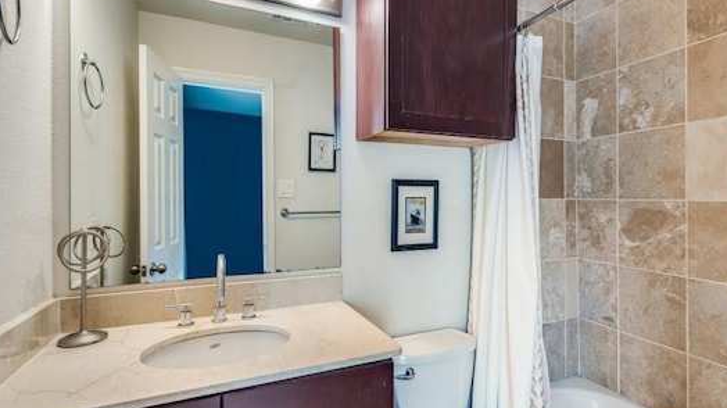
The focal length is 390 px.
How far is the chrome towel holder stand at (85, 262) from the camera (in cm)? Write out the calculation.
Edges: (91, 226), (91, 345)
Actual size ≈ 35.1 cm
Size in pixels = 345 − 226 = 119 px
Depth = focal length × actual size / size in pixels = 390 × 35.1 / 119 = 115.0 cm
